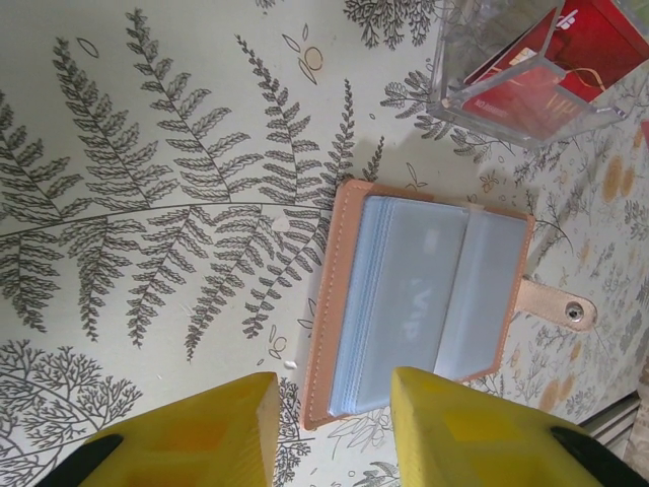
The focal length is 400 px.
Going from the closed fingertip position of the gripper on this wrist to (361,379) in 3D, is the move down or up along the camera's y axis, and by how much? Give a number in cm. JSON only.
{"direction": "down", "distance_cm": 2.4}

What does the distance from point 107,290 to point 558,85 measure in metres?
0.180

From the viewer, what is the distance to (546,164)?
9.99 inches

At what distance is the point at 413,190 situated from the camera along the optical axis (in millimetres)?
181

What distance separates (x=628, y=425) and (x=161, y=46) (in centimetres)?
78.9

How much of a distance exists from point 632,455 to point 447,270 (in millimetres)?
693

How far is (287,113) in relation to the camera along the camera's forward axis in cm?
13.3

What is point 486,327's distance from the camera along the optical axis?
0.232 m

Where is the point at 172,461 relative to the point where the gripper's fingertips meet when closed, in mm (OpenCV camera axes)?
(-25, -2, -36)

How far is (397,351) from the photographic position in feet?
0.591

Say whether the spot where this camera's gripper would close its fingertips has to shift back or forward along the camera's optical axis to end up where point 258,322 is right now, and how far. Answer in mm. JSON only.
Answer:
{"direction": "forward", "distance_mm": 51}

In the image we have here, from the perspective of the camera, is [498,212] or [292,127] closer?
[292,127]

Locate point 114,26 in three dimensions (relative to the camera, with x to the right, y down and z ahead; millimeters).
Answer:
(-54, -55, 98)

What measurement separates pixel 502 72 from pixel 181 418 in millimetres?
155

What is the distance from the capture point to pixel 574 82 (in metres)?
0.185

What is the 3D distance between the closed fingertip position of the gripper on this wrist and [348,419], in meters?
0.108

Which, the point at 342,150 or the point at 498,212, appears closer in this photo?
the point at 342,150

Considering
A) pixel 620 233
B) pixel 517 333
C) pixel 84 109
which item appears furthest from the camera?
pixel 620 233

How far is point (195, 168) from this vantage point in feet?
0.389

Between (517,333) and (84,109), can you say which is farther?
(517,333)

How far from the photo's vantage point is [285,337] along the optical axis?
6.08 inches

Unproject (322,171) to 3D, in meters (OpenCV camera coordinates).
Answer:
(-0.002, -0.027, 0.148)

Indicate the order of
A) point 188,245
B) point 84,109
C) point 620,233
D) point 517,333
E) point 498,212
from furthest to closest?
point 620,233 → point 517,333 → point 498,212 → point 188,245 → point 84,109

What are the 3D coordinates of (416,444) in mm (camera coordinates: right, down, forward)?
(15, 34, 67)

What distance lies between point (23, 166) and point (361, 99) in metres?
0.109

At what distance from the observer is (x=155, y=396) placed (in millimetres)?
127

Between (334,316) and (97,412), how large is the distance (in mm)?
85
